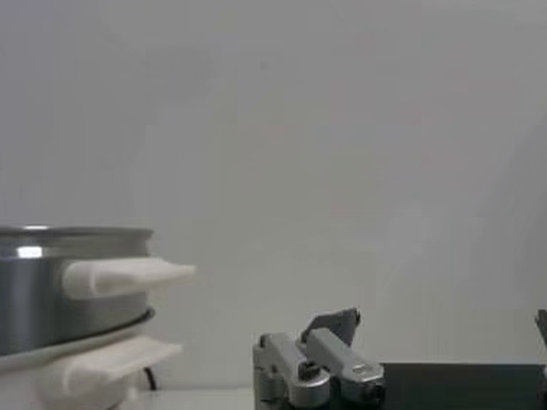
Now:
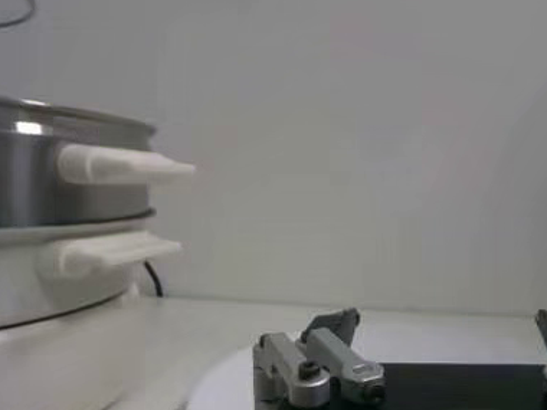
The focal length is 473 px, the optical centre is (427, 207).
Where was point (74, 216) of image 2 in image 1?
[73, 331]
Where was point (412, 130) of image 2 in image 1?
[398, 201]
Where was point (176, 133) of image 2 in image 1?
[166, 221]
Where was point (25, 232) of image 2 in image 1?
[28, 356]
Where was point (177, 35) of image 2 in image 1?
[165, 127]
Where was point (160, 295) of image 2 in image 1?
[154, 389]
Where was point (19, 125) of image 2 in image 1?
[21, 251]
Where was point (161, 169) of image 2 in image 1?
[164, 274]
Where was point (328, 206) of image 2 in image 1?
[321, 282]
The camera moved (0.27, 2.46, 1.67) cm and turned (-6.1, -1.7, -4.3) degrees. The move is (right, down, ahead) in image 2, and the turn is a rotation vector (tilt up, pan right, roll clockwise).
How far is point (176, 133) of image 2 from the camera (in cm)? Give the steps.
Match in image 1: (166, 221)
Lens distortion: small
With the camera's turn undone = (166, 221) rotated by (6.1, 1.7, 4.3) degrees = (184, 152)
Parallax in y = 152 - 133 = 19 px
Pixels from centre = 152 - 207 = -55 px
Depth = (focal length * move down - pixels from centre * move ahead) / parallax = (473 * 2.46 - (-55) * 1.67) / 19 = (1163.58 - (-91.85)) / 19 = 1255.43 / 19 = 66.1 cm
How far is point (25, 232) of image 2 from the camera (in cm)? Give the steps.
Match in image 1: (28, 356)
Lens distortion: small
With the camera's turn undone = (28, 356) rotated by (6.1, 1.7, 4.3) degrees = (53, 271)
Parallax in y = 271 - 232 = 39 px
Pixels from centre = 271 - 207 = 64 px
Depth = (focal length * move down - pixels from centre * move ahead) / parallax = (473 * 2.46 - 64 * 1.67) / 39 = (1163.58 - 106.88) / 39 = 1056.7 / 39 = 27.1 cm
